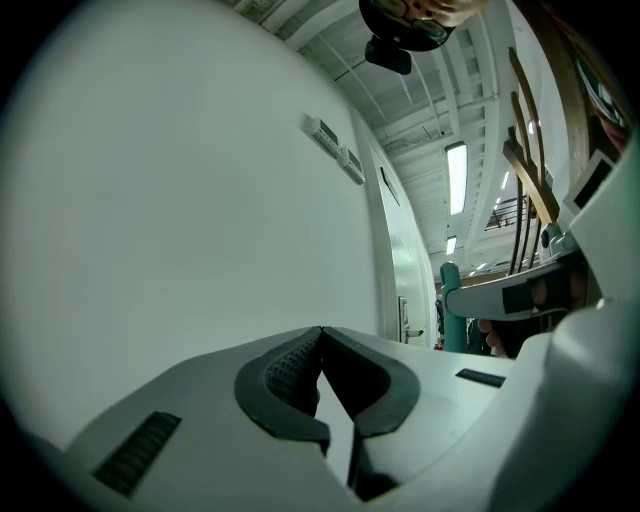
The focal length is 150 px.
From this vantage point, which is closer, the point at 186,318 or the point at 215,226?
the point at 186,318

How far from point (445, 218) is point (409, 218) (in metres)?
2.092

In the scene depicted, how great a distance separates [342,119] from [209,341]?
0.751 meters

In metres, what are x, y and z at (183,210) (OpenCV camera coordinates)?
(-0.109, -0.036, 0.093)

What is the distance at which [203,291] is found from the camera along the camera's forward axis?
97mm

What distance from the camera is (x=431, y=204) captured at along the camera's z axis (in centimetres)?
217.2

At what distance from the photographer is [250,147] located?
151 mm

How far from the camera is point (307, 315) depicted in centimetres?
16.9

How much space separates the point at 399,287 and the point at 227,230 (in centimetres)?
57.3

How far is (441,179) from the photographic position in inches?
65.80

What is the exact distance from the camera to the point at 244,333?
0.112 metres

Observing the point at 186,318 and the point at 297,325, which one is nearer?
the point at 186,318

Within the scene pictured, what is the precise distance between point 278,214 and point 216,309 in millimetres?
116

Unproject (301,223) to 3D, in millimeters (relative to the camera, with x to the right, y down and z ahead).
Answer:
(-25, -42, 193)

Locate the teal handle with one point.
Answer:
(455,334)

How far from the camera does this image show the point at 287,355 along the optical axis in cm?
7.1

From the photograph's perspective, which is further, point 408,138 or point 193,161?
point 408,138

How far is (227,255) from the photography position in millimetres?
116
